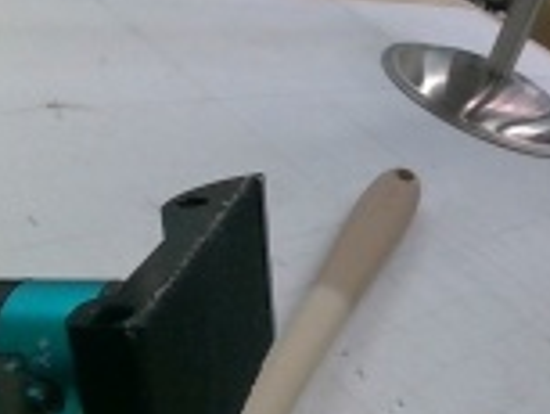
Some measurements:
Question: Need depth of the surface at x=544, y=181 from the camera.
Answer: roughly 16.9in

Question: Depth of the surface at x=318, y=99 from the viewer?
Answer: roughly 16.7in

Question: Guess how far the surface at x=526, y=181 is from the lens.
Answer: roughly 16.6in

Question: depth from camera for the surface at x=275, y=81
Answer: roughly 16.9in

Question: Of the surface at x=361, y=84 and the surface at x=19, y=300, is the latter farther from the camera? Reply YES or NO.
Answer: NO

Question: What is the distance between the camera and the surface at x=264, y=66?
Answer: roughly 17.3in

